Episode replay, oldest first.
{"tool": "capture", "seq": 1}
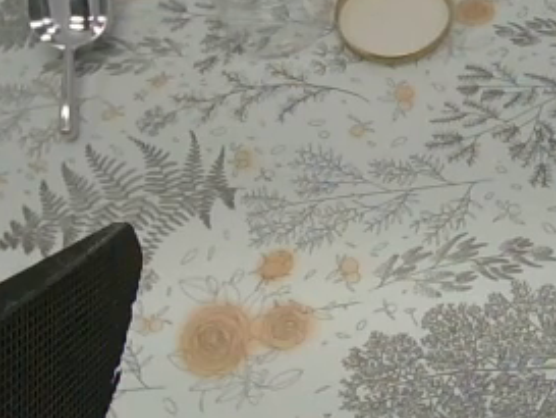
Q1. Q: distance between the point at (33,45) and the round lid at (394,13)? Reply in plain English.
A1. They're about 273 millimetres apart.

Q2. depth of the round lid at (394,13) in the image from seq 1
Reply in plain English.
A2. Its depth is about 567 millimetres.

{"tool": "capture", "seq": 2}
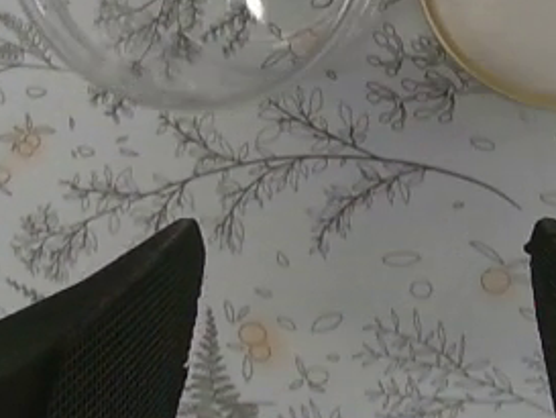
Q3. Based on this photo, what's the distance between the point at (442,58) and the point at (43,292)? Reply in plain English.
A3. Close to 150 millimetres.

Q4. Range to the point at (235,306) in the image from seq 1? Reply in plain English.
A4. Estimated at 487 millimetres.

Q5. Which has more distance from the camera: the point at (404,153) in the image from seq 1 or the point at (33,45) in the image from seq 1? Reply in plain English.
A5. The point at (33,45) in the image from seq 1 is the farther one.

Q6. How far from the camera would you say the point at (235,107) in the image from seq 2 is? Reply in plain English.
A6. The point at (235,107) in the image from seq 2 sits about 239 millimetres away.

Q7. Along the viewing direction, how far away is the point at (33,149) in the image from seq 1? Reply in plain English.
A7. The point at (33,149) in the image from seq 1 sits about 570 millimetres away.

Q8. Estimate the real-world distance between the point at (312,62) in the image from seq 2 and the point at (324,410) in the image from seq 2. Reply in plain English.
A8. Just about 111 millimetres.

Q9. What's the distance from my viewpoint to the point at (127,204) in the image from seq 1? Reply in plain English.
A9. That's 535 millimetres.

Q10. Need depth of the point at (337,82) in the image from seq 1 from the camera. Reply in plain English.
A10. About 550 millimetres from the camera.

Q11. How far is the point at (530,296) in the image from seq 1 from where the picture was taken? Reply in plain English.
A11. I'd say 454 millimetres.

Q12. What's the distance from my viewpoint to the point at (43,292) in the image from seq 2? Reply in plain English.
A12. I'd estimate 274 millimetres.

